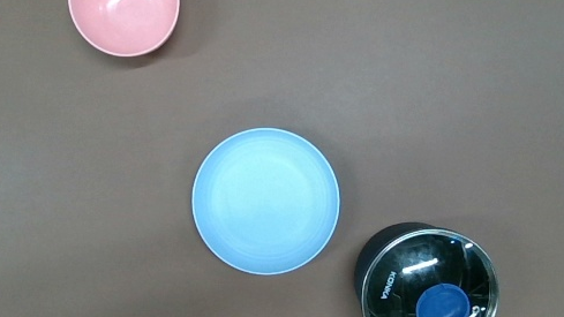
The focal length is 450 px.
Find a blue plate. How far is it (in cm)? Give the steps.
Pixel: (264, 201)
Endpoints: (213, 149), (319, 254)
Apparent span = √((319 − 213)² + (254 − 149)²) = 149 px
Physical span ≈ 20.3 cm
Distance = focal length × physical span / apparent span = 450 × 20.3 / 149 = 61.3 cm
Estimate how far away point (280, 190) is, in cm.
62.4
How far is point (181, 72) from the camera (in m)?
0.61
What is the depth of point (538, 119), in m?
0.61
